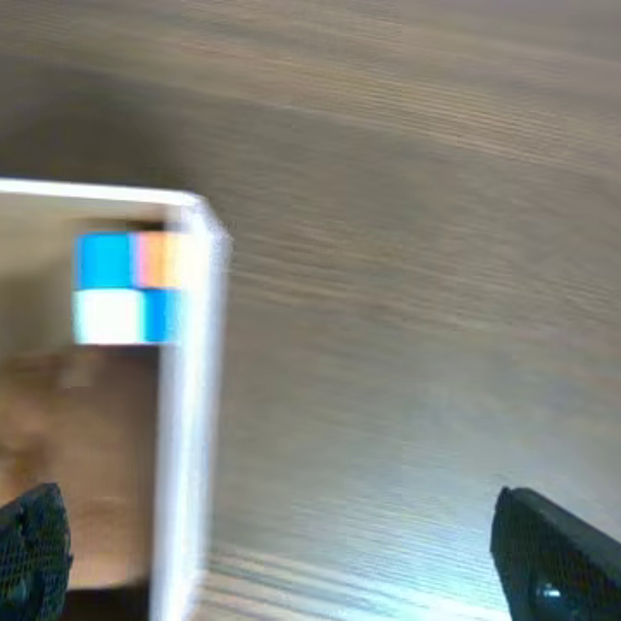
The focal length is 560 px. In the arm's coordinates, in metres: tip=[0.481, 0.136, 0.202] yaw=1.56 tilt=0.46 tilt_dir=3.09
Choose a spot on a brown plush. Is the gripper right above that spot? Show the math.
Brown plush: at (68, 416)
Spot straight below the gripper: (280, 385)
Gap right in the image ≈ -0.089 m
Gap up in the image ≈ -0.006 m
Image right, in the arm's axes = (cos(yaw), sin(yaw)) = (cos(1.56), sin(1.56)) = (0.011, 1.000)
Image up, in the arm's axes = (-sin(yaw), cos(yaw)) = (-1.000, 0.011)
Move = gap right × image right + gap up × image up = -0.089 × (0.011, 1.000) + (-0.006) × (-1.000, 0.011) = (0.005, -0.089) m
New position = tip + move = (0.481, 0.136) + (0.005, -0.089) = (0.486, 0.047) m
Distance to move = √(0.005² + (-0.089)²) = 0.089 m
Lined up (within 0.02 m)? 0.089 ≥ 0.02, so no
